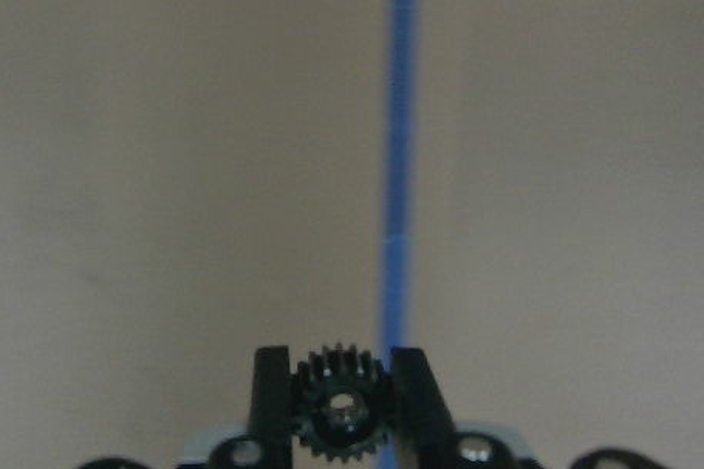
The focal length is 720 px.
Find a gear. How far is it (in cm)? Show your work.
Pixel: (342, 390)
Endpoints: (340, 345), (345, 460)
Size in the image = √((345 − 340)² + (460 − 345)²) = 115 px
Physical size ≈ 2.2 cm
Depth = focal length × physical size / size in the image = 720 × 2.2 / 115 = 13.8 cm
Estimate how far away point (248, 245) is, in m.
0.260
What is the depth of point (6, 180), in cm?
25.3
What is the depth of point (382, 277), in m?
0.264
